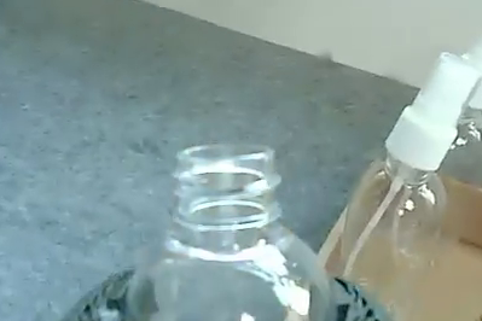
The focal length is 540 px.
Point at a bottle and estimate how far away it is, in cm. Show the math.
Position in the image: (394, 217)
Edge pixels: (369, 169), (444, 188)
Apparent size = √((444 − 369)² + (188 − 169)²) = 77 px
Physical size ≈ 3.2 cm
Distance from the camera = focal length × physical size / apparent size = 540 × 3.2 / 77 = 22.4 cm
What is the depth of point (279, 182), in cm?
36.6
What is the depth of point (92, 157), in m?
0.38
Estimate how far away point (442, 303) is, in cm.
29.4
